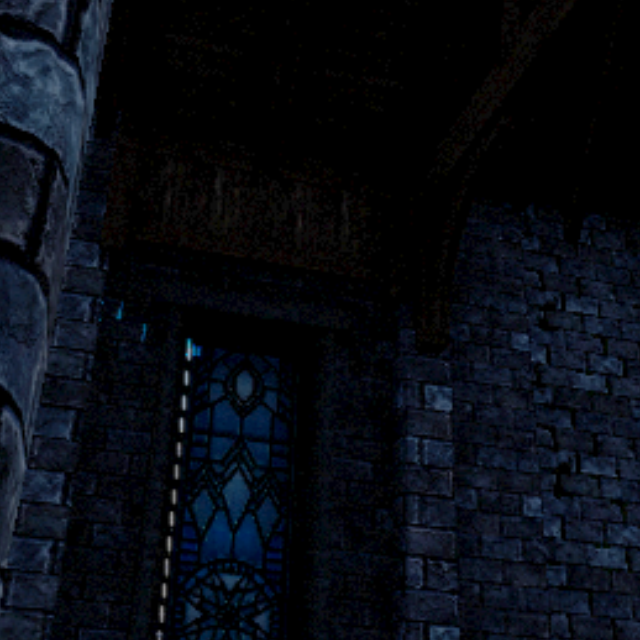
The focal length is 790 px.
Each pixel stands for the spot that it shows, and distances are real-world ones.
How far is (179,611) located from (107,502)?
3.29 ft

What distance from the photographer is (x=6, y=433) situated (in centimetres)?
105

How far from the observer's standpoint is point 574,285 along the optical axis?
7796 mm

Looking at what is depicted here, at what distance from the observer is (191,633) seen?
579 centimetres

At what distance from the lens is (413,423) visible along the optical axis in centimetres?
656

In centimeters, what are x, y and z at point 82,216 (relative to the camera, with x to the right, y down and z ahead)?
(-199, -84, 646)

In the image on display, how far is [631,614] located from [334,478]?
260 cm

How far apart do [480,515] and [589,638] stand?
1.24 metres

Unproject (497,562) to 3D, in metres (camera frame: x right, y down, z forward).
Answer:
(1.38, 1.94, 6.34)

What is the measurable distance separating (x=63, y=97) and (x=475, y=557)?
18.8 feet

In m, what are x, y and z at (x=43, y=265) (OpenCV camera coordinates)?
(-0.43, -0.08, 1.18)

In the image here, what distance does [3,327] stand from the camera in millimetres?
1064

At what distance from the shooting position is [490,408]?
273 inches

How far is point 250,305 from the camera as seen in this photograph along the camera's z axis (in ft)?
22.0

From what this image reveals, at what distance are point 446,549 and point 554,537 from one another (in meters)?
1.02

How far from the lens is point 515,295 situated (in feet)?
24.7

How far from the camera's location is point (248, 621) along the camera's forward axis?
19.5 feet
